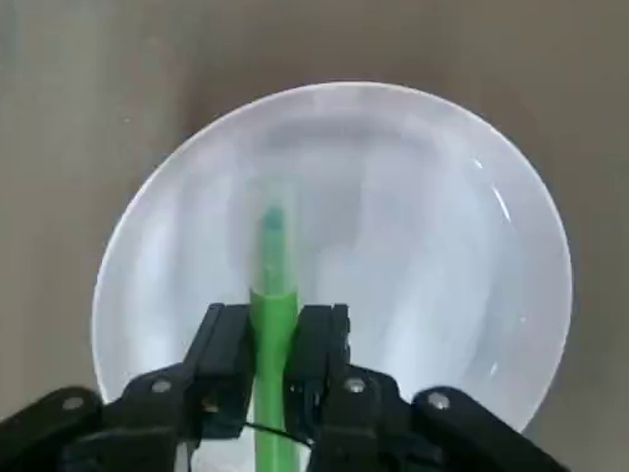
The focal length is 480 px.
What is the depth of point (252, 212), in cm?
18.5
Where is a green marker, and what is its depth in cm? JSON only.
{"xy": [274, 304], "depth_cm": 13.6}
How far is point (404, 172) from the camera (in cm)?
18.9
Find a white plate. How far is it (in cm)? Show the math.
Pixel: (430, 229)
Endpoints: (115, 232), (569, 265)
Apparent span = √((569 − 115)² + (265 − 232)²) = 455 px
Real span ≈ 17.3 cm
Distance from the camera = focal length × real span ÷ apparent span = 480 × 17.3 ÷ 455 = 18.3 cm
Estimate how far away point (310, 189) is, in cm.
18.6
